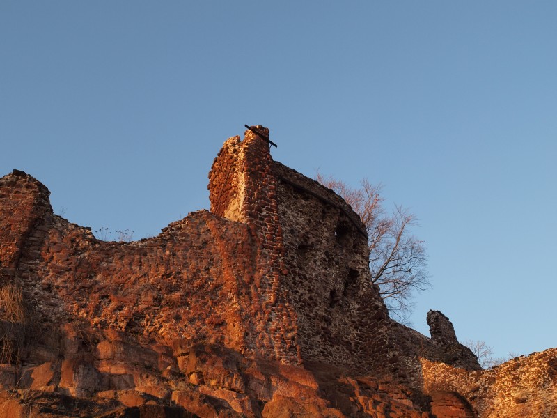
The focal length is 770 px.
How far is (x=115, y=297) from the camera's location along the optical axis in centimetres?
1441

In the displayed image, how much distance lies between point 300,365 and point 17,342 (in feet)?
18.0

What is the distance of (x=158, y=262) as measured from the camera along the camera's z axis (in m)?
15.3

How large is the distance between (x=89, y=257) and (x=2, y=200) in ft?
6.38

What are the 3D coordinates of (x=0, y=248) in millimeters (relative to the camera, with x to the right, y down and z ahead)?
(-5073, 717, 13961)

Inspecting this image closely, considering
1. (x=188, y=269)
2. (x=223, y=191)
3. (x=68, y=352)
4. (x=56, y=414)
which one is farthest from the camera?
(x=223, y=191)

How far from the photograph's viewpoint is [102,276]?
14.6 m

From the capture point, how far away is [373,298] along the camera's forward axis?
19.0 m

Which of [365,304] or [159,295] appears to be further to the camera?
[365,304]

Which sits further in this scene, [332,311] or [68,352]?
[332,311]

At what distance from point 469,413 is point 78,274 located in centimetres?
901

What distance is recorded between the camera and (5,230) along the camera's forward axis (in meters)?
14.2

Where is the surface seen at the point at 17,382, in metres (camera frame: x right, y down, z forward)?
(-3.76, 2.50, 11.02)

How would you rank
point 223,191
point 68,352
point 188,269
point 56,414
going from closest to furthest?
point 56,414
point 68,352
point 188,269
point 223,191

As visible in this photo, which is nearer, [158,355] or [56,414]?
[56,414]

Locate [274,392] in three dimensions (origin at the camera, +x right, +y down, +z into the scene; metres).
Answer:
(-0.07, 3.20, 13.36)

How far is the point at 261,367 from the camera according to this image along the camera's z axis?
14.1 metres

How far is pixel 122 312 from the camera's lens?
47.0 feet

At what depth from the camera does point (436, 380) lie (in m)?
18.0

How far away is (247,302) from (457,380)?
5.65m

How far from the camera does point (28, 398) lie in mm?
8031

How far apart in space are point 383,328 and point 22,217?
881 cm

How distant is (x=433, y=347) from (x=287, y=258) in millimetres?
7096
